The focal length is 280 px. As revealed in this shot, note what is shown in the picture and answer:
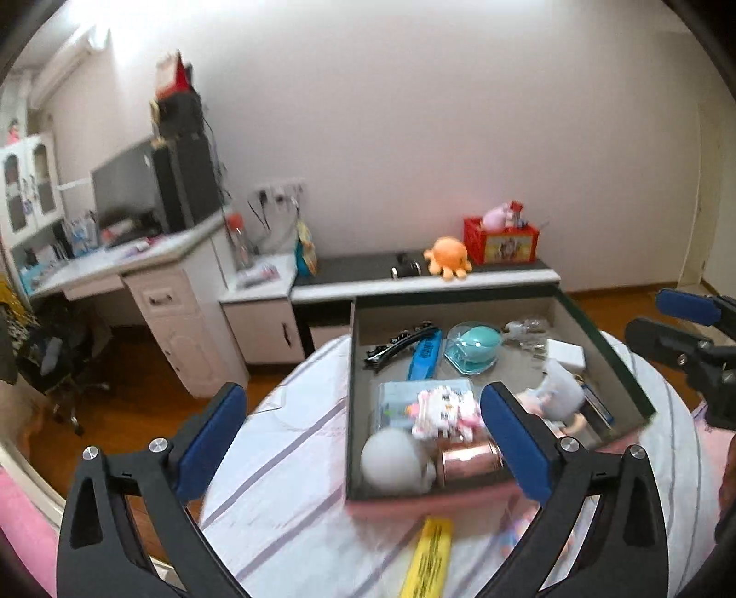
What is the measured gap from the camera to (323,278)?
46.07 inches

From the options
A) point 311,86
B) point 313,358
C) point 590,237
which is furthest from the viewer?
point 590,237

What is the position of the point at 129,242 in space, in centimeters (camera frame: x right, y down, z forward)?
(-112.2, -29.1, 101.0)

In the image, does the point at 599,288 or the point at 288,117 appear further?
the point at 599,288

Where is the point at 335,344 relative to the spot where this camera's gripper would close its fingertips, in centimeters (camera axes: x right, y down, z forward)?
(-3.2, 1.8, 22.3)

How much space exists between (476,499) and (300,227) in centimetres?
117.0

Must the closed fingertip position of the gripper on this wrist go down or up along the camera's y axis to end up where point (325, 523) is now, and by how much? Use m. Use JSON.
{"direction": "down", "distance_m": 0.132}

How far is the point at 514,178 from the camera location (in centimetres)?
116.4

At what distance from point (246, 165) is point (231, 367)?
2.939ft

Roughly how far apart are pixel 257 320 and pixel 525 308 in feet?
3.228

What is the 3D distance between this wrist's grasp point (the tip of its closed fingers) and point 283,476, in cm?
14.8

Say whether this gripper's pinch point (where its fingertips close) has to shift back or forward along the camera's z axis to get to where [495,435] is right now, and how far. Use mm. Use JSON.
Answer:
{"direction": "back", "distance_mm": 41}

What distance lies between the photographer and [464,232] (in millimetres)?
1307

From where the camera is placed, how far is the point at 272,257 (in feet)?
4.204

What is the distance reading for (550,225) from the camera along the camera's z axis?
1290 mm

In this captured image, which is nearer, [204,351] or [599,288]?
[204,351]

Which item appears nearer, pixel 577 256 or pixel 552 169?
pixel 552 169

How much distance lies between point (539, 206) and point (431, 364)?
1422 mm

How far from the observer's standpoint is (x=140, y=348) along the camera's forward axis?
58.37 inches

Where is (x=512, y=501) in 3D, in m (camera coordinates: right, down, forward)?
(0.121, 0.158, 0.160)

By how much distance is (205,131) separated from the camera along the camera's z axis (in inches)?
38.02

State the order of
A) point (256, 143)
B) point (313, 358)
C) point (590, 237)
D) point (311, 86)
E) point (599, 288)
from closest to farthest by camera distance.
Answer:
point (313, 358) → point (311, 86) → point (256, 143) → point (590, 237) → point (599, 288)

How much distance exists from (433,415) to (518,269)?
1.151 metres

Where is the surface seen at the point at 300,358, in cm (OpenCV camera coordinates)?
(-26.1, 24.3, 120.0)

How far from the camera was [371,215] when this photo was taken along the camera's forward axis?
1261mm

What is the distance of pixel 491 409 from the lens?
3.76 inches

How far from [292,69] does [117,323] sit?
210.4 centimetres
